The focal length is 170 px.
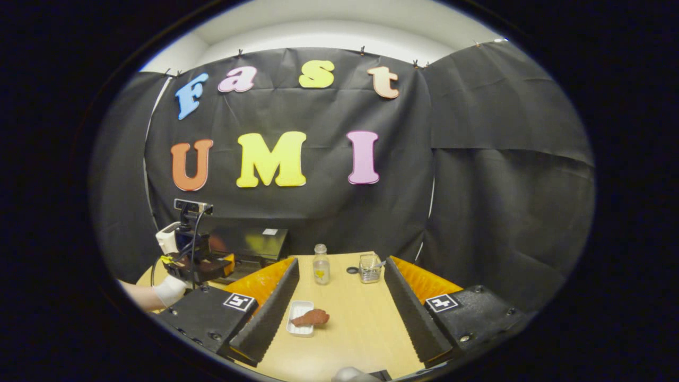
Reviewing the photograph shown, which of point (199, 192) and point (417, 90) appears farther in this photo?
point (417, 90)

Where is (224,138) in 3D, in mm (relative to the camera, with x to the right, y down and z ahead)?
(-568, -321, 649)

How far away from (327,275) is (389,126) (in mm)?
844

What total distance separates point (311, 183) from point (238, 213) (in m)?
0.403

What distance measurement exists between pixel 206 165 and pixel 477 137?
1334mm

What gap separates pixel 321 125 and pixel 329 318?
2.945ft

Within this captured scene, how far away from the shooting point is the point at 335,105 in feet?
2.495

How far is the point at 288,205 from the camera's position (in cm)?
78.9

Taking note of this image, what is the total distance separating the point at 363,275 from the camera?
56.7cm

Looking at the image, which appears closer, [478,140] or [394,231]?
[478,140]

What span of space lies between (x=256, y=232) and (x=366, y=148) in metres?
0.663

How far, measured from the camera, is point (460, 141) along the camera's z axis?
655 millimetres

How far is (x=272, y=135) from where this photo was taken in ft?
2.385

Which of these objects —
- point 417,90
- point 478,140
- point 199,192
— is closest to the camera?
point 478,140

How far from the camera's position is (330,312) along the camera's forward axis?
16.06 inches

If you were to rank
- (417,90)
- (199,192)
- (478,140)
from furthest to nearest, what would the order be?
1. (417,90)
2. (199,192)
3. (478,140)

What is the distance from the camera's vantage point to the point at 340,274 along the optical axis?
2.052 feet

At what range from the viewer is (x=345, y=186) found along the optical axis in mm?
821

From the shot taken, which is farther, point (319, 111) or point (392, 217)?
point (392, 217)

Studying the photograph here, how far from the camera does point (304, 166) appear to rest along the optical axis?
0.782m

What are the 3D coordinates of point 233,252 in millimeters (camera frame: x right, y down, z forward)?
(-329, 201, 423)

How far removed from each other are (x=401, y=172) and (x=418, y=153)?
0.171 metres

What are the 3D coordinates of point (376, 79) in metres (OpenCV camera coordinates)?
(0.215, -0.776, 0.759)
